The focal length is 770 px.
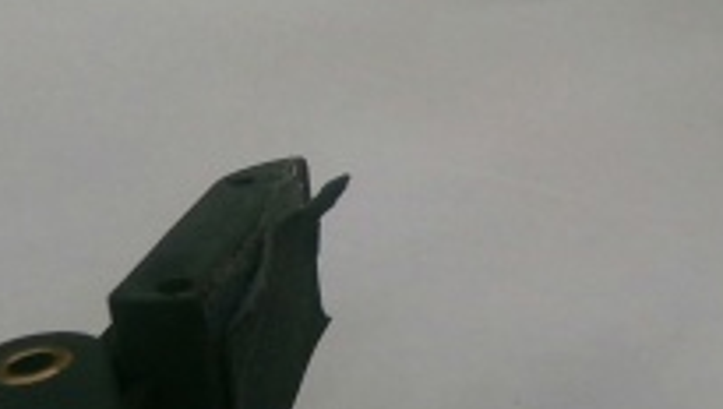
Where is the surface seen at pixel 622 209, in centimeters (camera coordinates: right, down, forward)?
(6.6, 0.1, 18.6)

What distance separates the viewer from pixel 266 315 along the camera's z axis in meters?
0.087

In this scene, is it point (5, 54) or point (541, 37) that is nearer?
point (5, 54)

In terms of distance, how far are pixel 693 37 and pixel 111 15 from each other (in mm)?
179

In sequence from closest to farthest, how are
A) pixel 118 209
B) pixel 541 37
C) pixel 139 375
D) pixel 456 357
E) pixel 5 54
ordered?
pixel 139 375 → pixel 456 357 → pixel 118 209 → pixel 5 54 → pixel 541 37

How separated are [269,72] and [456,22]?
0.205 ft

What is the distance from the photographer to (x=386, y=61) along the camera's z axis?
0.226 m

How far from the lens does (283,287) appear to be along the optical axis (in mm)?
93

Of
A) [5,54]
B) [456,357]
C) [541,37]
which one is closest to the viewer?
[456,357]

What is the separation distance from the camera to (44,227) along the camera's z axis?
17.6 centimetres

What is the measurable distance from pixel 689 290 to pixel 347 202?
83mm

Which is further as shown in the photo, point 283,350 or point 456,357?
point 456,357

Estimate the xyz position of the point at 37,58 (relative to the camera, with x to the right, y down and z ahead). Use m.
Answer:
(-0.082, -0.037, 0.219)

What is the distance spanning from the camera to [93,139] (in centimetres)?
19.7

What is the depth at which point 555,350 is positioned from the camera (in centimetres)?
15.5

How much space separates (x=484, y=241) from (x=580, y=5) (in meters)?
0.119

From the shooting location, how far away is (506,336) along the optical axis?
157mm

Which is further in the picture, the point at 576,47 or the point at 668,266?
the point at 576,47

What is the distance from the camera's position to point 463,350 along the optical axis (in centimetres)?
15.5

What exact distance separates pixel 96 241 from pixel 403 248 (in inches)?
2.55

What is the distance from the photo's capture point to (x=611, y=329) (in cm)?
15.9

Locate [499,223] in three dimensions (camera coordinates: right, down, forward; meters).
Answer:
(0.033, 0.005, 0.181)

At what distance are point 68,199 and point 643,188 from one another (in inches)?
5.39
